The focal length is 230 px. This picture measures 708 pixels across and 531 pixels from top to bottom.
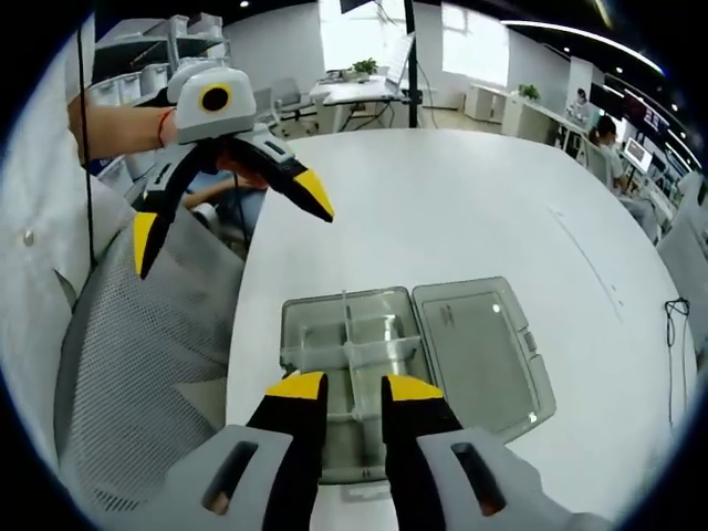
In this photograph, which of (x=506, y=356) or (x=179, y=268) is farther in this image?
(x=179, y=268)

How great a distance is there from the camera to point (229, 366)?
8.40 inches

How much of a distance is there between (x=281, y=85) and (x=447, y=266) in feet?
12.679

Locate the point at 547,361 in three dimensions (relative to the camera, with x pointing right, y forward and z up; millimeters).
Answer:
(217, 183, -102)

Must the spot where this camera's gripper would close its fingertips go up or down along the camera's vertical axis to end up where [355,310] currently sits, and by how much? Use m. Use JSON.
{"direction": "up", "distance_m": 0.023}

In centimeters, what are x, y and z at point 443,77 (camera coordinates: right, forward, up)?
(176.2, 323.4, 384.9)

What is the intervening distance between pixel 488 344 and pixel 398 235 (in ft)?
0.628

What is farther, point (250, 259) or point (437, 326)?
point (250, 259)

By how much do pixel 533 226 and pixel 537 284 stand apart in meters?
0.141

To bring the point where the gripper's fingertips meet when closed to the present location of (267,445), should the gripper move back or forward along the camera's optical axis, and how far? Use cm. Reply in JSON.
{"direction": "back", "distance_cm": 7.3}

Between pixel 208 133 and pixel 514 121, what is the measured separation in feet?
13.260

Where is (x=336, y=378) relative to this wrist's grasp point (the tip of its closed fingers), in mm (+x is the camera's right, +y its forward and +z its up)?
(-21, 79, -40)

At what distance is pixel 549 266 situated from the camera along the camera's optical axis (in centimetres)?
26.5

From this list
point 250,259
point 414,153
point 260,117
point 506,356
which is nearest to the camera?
point 506,356

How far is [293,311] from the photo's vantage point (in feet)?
0.688

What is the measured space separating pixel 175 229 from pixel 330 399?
0.843 ft

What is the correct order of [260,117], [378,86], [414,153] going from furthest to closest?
1. [260,117]
2. [378,86]
3. [414,153]

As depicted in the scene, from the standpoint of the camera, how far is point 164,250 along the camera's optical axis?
20.3 centimetres

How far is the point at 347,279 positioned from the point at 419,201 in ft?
0.642

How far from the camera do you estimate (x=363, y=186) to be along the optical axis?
41.3 cm

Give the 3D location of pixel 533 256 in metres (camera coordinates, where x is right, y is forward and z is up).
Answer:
(0.272, 0.279, 0.022)

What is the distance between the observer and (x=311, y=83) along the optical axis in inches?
117.70

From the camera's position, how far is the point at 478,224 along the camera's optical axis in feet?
1.078

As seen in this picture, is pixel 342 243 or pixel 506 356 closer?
pixel 506 356

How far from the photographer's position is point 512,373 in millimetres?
167

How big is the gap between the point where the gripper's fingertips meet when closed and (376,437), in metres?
0.093

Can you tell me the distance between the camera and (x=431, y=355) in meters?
0.182
